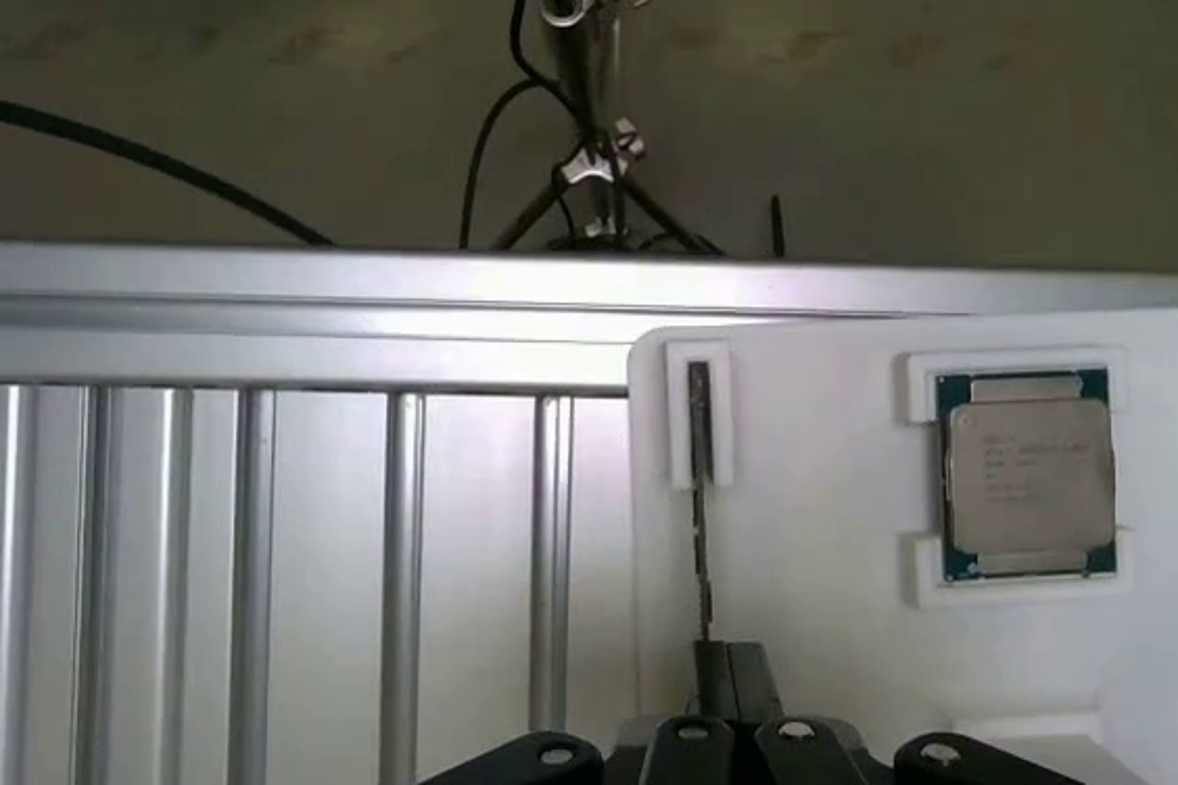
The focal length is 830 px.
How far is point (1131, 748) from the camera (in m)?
0.218
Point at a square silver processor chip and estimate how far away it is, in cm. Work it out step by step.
Location: (1028, 464)
Endpoints: (1030, 401), (1030, 573)
Size in pixels = 573 - 401 = 172 px
Real size ~ 4.4 cm
Depth = focal length * real size / size in pixels = 830 * 4.4 / 172 = 21.2 cm
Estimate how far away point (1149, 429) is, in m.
0.220
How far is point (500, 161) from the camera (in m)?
1.085
